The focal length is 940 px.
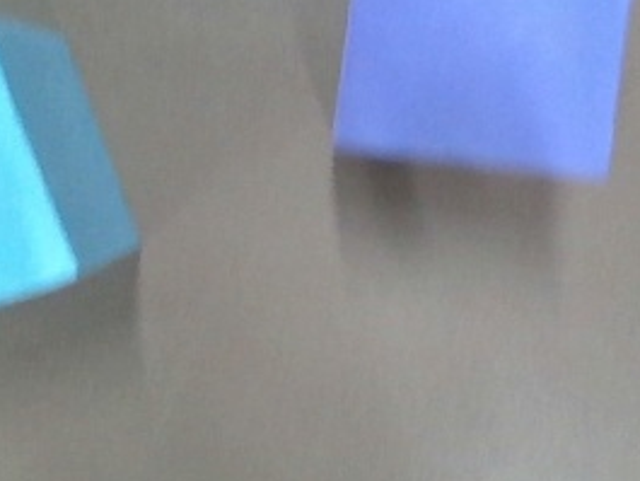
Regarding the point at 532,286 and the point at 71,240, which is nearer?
the point at 71,240

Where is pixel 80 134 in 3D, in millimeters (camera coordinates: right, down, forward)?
(-60, -27, 239)

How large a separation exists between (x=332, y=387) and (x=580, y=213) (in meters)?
0.085

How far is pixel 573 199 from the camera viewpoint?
25.7cm

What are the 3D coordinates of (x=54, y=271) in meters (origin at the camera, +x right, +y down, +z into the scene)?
(-0.056, 0.007, 0.202)

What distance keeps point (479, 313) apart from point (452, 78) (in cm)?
8.7

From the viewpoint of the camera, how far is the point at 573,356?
26.2 centimetres

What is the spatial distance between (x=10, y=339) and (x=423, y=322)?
116 mm

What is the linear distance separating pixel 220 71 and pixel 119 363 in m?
0.086

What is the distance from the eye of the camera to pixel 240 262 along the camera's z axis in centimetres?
26.2

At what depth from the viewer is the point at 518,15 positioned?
0.194 metres

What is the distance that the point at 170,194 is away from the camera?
26.1 cm

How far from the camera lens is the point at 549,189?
25.7 centimetres

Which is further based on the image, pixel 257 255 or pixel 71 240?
pixel 257 255

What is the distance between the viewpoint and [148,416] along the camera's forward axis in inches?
10.54

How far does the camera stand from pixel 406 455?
0.267 meters

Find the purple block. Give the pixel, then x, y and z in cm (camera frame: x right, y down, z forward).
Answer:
[489,13], at (3.6, -4.8, 19.4)
